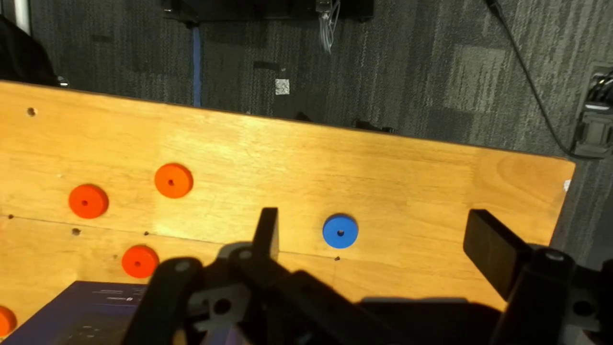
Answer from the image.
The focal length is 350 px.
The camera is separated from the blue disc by 14.7 in.
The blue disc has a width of 1.4 in.
